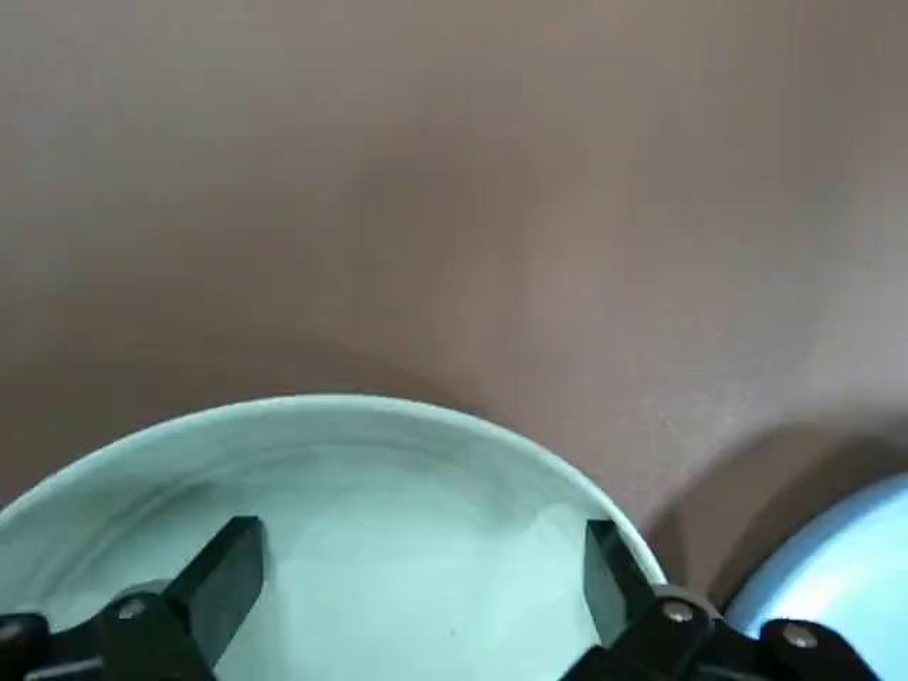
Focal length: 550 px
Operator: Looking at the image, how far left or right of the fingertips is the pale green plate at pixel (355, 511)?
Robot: That's 0.7 in left.
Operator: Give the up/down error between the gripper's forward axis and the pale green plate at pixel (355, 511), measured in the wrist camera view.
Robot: Estimate: 0.3 in up.
